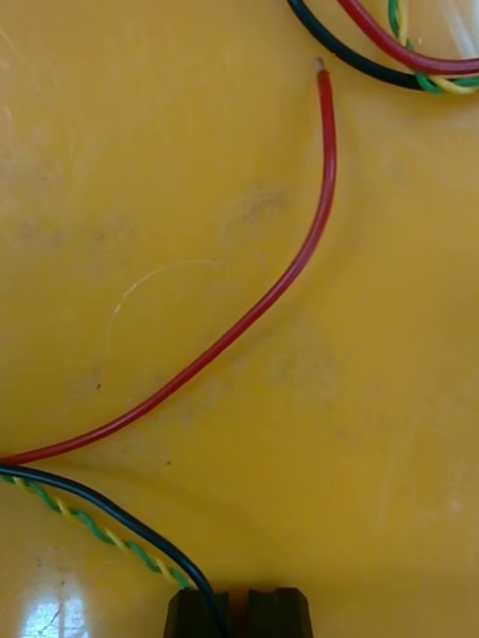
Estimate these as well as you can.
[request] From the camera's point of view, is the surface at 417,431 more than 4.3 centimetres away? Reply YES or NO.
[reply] YES
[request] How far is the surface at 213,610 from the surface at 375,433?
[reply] 4.2 centimetres
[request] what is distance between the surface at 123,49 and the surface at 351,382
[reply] 6.3 centimetres
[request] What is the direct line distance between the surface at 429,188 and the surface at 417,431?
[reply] 4.0 centimetres
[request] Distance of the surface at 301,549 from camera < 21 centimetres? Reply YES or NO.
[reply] YES
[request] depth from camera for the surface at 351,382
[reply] 8.8 centimetres
